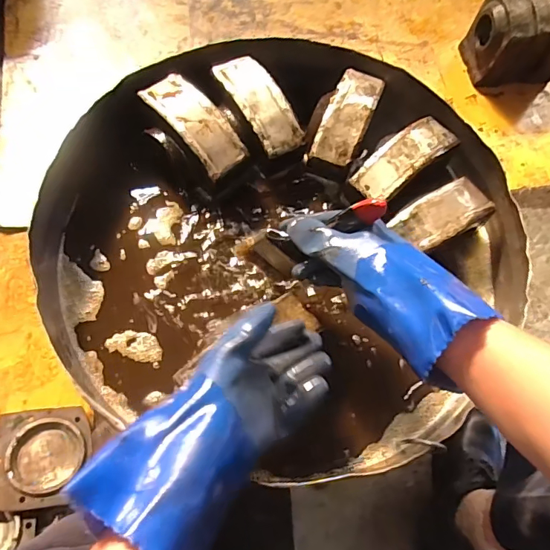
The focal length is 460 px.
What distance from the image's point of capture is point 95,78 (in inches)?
47.51

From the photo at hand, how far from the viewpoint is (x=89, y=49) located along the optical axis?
4.019 feet

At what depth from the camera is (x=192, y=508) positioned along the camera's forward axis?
0.294 metres

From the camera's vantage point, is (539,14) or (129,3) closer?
(539,14)

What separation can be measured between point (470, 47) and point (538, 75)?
0.703 ft

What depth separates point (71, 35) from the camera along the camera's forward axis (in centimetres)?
122.9

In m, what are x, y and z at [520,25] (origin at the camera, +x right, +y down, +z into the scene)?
(0.595, -0.604, 1.102)

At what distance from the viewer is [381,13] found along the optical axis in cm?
134.1

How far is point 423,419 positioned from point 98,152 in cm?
53.4

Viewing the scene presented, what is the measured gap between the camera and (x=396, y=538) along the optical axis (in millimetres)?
774

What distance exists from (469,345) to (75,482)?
29.5cm

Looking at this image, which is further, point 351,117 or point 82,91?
point 82,91

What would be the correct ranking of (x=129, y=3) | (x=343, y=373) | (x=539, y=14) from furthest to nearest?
(x=129, y=3)
(x=539, y=14)
(x=343, y=373)

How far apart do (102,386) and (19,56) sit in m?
1.054

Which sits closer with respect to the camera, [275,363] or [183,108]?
[275,363]

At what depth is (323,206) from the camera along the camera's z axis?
64.0 centimetres

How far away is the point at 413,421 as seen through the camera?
54.4 cm

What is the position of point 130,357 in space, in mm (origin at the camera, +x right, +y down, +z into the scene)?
(-174, 100, 548)

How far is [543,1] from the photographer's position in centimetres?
111.8

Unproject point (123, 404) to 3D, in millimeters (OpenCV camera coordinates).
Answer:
(-178, 152, 532)

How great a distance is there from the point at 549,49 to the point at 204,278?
3.730 ft

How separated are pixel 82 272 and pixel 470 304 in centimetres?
46.5

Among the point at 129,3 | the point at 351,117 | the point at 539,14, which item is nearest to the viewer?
the point at 351,117
